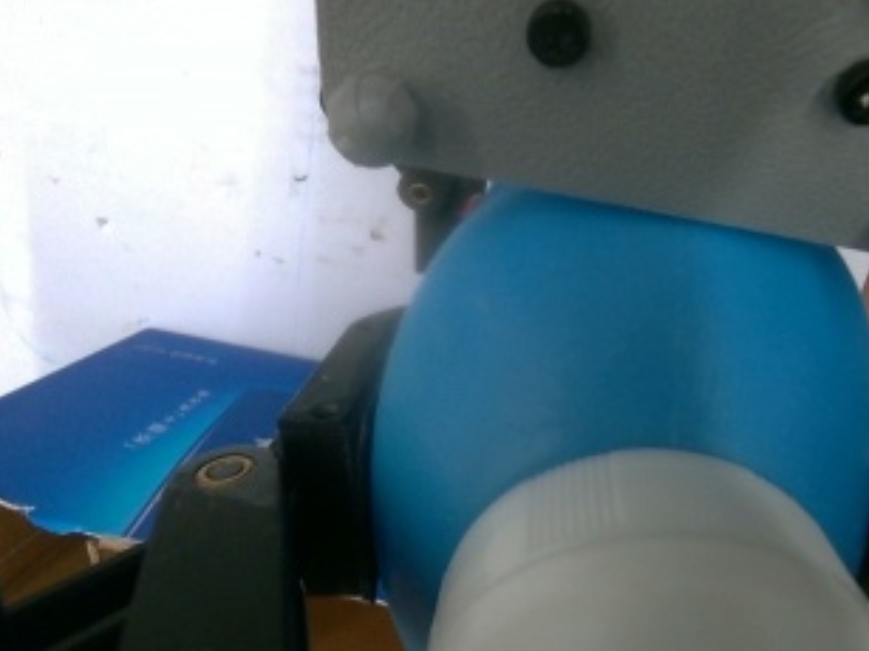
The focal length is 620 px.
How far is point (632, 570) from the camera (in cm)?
5.2
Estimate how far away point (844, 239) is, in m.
0.071
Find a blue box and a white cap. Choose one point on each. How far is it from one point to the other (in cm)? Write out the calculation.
Blue box: at (103, 431), depth ≈ 25.6 cm
White cap: at (643, 567), depth ≈ 5.2 cm
Gap across the image ≈ 18.8 cm
Depth gap = 25.6 - 5.2 = 20.4 cm
Straight-line distance = √(gap across the image² + depth gap²) = √(18.8² + 20.4²) = 27.7 cm
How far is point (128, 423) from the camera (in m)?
0.265
